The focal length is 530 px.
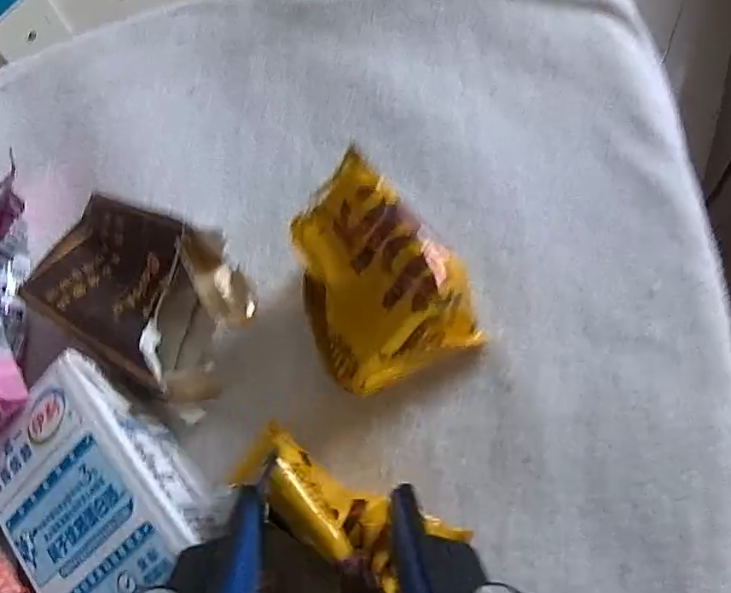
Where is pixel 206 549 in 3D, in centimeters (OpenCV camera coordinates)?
(-2.9, 4.7, 8.6)

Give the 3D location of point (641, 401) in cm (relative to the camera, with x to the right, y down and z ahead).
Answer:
(8.5, 2.9, 14.3)

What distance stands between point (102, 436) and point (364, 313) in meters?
0.075

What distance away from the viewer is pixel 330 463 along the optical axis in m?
0.146

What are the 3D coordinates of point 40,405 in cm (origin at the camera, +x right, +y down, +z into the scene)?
(-8.9, 2.8, 12.1)

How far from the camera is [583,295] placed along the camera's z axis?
15.8 cm

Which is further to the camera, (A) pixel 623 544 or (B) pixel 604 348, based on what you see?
(B) pixel 604 348

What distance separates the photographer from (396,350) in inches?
4.77

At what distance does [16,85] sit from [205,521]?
0.924 feet

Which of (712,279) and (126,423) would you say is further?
(712,279)

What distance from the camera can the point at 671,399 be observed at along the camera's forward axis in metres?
0.142

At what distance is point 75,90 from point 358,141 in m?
0.161

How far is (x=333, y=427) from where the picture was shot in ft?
0.494

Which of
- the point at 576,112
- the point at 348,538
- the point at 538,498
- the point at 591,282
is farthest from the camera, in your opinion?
the point at 576,112

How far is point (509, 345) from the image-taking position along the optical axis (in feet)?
0.506

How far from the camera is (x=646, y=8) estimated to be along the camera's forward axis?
0.847m

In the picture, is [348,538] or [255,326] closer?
[348,538]

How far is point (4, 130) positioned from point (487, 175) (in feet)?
0.820

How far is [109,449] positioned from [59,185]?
0.147 metres

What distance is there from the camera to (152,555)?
104 millimetres

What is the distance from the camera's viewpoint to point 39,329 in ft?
0.582

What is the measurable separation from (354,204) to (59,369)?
92 millimetres

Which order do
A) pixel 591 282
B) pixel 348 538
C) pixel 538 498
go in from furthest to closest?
pixel 591 282 > pixel 538 498 > pixel 348 538
